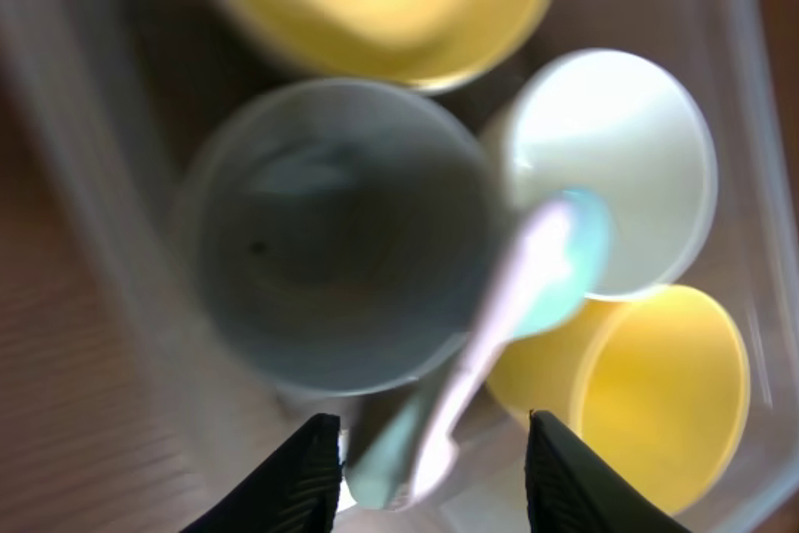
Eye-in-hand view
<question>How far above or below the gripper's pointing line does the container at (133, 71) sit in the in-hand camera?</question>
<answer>6.0 centimeters up.</answer>
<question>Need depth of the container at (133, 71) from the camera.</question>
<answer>17.1 centimeters.</answer>
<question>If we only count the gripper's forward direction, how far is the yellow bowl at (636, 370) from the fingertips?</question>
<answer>9.0 centimeters.</answer>
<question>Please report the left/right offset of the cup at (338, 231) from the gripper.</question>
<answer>3.3 centimeters left.</answer>
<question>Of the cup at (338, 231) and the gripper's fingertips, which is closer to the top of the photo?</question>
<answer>The cup at (338, 231).</answer>
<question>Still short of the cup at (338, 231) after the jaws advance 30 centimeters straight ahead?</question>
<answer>No.</answer>
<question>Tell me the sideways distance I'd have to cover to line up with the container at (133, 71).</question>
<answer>10.3 centimeters left.</answer>
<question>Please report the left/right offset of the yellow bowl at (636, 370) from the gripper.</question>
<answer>9.0 centimeters right.</answer>
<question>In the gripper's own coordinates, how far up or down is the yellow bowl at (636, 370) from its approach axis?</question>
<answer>5.4 centimeters down.</answer>
